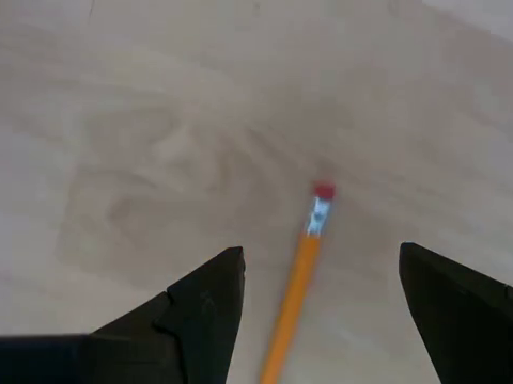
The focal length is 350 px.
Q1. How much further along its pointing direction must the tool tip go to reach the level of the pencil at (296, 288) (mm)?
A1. About 25 mm.

